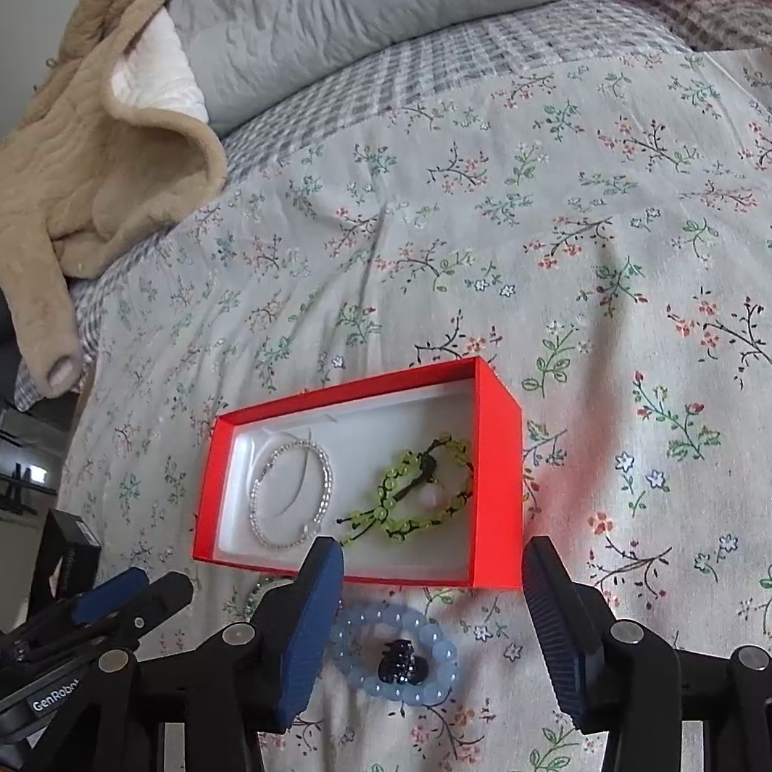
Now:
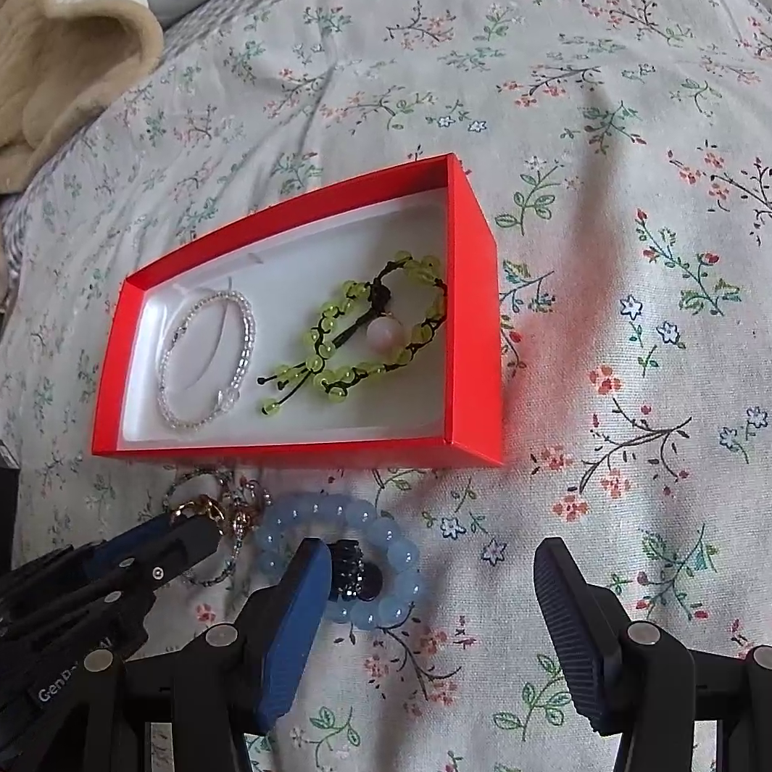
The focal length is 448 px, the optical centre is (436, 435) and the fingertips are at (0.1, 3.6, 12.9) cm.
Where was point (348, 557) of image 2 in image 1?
[403, 652]
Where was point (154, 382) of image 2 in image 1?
[245, 505]
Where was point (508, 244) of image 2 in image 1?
[531, 406]
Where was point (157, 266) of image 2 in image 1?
[247, 410]
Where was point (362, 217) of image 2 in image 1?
[413, 398]
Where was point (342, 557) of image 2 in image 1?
[398, 653]
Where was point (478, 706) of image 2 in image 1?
[495, 765]
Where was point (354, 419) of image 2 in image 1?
[409, 559]
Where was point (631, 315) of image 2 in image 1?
[624, 469]
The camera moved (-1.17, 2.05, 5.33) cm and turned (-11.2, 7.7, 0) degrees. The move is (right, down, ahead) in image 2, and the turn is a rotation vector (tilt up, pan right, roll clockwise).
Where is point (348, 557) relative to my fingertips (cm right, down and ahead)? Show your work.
Match in image 1: (403, 652)
Lens distortion: too large to triangulate
Estimated depth ~ 16.1 cm
Right of the camera ~ -3.3 cm
Down from the camera ~ 4.5 cm
From the fingertips = (right, down, depth) - fingertips = (-3.3, 4.5, 16.1) - (0.1, 3.6, 12.9) = (-3.4, 0.9, 3.2) cm
Would the fingertips close on that exact spot? no
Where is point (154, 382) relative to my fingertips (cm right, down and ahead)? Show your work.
Match in image 1: (245, 505)
Lens distortion: too large to triangulate
Estimated depth ~ 18.8 cm
Right of the camera ~ -13.9 cm
Down from the camera ~ -2.6 cm
From the fingertips = (right, down, depth) - fingertips = (-13.9, -2.6, 18.8) - (0.1, 3.6, 12.9) = (-14.0, -6.2, 5.9) cm
Would the fingertips close on that exact spot? no
